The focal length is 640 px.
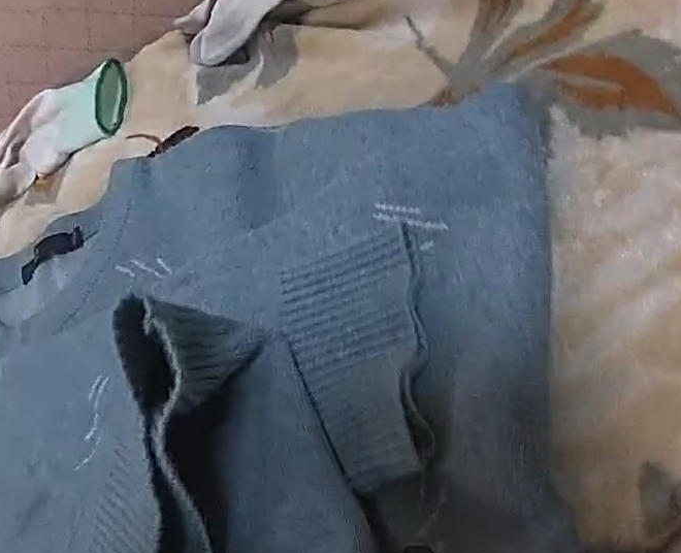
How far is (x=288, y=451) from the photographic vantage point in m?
0.186

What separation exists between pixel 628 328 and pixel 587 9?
134 millimetres

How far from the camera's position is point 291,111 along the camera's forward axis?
0.301 meters

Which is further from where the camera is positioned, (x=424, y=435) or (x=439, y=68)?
(x=439, y=68)

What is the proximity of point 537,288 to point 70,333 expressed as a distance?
21.8cm

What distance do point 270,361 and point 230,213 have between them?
0.297 feet

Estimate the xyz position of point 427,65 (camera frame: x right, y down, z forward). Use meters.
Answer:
(0.042, -0.093, 0.269)

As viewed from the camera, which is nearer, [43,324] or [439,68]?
[439,68]

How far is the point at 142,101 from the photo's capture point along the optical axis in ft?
1.283

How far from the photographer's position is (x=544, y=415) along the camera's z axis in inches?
6.68

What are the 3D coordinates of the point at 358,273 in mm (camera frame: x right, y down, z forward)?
(6, -1, 223)

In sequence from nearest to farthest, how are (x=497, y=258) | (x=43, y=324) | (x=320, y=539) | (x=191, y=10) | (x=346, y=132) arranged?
(x=320, y=539) < (x=497, y=258) < (x=346, y=132) < (x=43, y=324) < (x=191, y=10)

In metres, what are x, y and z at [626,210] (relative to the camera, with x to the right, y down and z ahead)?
(0.093, -0.023, 0.189)

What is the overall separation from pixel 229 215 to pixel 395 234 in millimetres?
87

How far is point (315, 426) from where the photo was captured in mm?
188

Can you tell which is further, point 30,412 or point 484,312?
point 30,412

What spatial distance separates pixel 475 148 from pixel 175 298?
13.8 centimetres

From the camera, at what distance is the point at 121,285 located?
0.299 meters

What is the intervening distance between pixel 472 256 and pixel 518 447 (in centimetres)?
6.3

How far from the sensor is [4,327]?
13.72 inches

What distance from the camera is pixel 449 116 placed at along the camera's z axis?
0.239 metres

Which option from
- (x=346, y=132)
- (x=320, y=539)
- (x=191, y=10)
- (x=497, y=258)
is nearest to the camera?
(x=320, y=539)

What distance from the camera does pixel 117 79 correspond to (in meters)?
0.414
